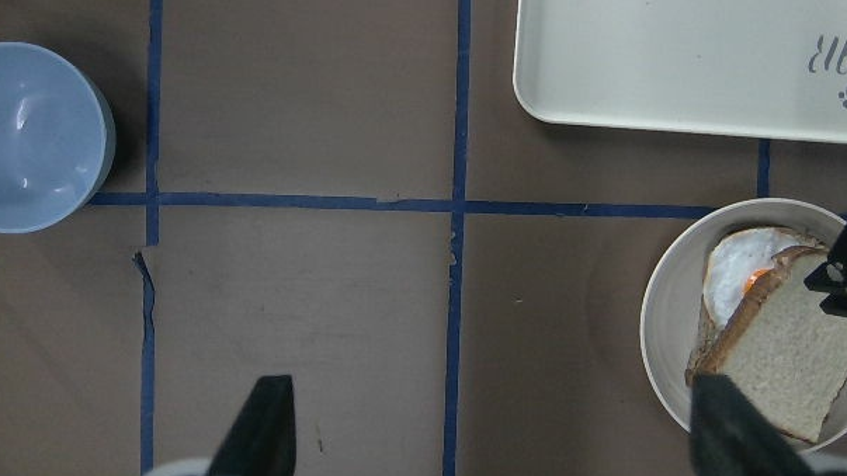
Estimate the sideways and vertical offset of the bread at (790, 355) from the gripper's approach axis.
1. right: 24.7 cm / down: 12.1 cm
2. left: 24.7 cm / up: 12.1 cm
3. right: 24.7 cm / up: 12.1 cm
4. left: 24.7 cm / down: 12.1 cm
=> 1.
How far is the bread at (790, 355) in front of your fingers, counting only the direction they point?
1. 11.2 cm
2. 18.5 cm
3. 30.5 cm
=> 3.
